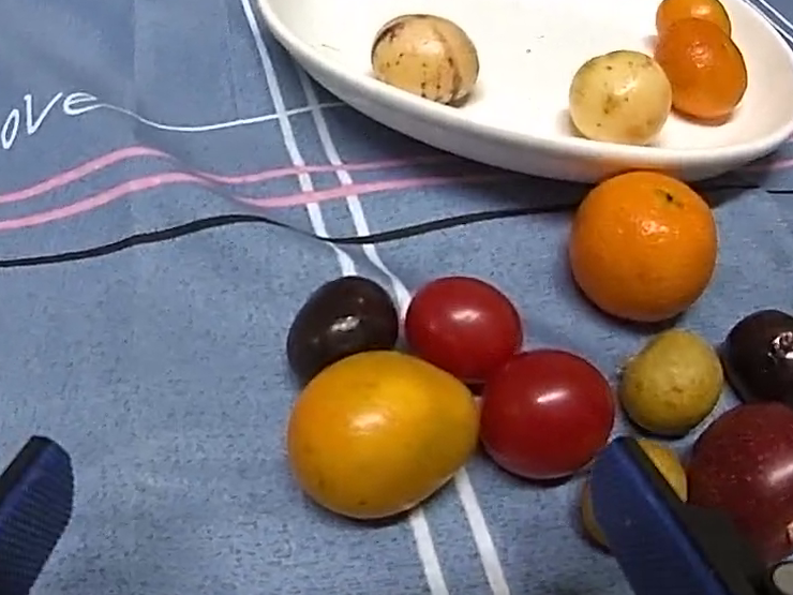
Packing a shelf left to right in the order shown in the photo, does the small olive-yellow fruit near (670, 382) go in after or before the yellow-orange oval fruit near (382, 433)?
After.

Suppose a haze effect is added that grows stronger toward the bottom of the picture; which of the large orange mandarin near (642, 243) or the yellow-orange oval fruit near (382, 433) looks hazier?
The yellow-orange oval fruit.

If the arms must not cross, with one working from the image's left and the other from its right, which object goes to the right arm, the large orange mandarin near (642, 243) or the yellow-orange oval fruit near (382, 433)?
The large orange mandarin.

Suppose a fan blew on the large orange mandarin near (642, 243) from the side that faces away from the centre of the picture. Which way would it get pushed, right or left?
Left.

